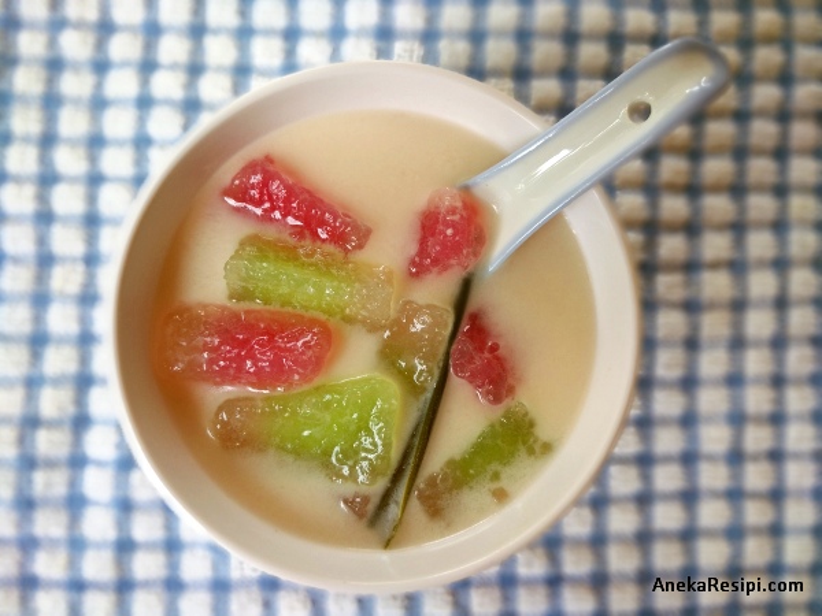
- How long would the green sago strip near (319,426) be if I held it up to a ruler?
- about 1.7 inches
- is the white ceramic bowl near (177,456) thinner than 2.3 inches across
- no
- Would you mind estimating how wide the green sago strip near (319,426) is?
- about 0.8 inches
